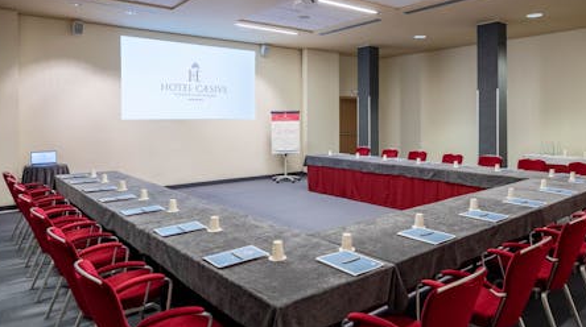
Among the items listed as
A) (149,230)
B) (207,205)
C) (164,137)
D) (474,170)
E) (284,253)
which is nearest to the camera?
(284,253)

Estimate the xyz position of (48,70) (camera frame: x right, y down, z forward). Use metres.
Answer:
(-4.09, -1.57, 8.05)

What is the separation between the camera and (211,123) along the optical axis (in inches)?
387

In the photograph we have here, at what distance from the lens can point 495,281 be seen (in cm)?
334

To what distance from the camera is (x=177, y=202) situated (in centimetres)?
399

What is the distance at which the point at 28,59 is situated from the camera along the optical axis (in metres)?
7.86

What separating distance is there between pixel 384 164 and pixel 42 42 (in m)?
6.04

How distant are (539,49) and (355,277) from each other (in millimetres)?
8694

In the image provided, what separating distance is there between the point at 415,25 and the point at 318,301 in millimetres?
7152

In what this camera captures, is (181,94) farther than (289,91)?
No

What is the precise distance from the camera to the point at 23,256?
513 centimetres

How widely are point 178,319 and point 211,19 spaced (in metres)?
6.40

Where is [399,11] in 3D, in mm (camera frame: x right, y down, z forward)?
(1691, -2417, 6993)

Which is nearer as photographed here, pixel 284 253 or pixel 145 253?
pixel 284 253

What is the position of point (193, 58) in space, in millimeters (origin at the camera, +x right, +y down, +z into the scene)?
(-2003, -2142, 9442)

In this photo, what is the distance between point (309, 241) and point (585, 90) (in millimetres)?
7905

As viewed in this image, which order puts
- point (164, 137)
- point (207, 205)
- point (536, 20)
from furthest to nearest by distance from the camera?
point (164, 137), point (536, 20), point (207, 205)

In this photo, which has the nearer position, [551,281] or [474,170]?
[551,281]

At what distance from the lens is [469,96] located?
10.2 m

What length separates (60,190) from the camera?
5875 millimetres

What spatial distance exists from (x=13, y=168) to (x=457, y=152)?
8.90 meters

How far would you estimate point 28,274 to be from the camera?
178 inches

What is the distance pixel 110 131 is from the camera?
8712mm
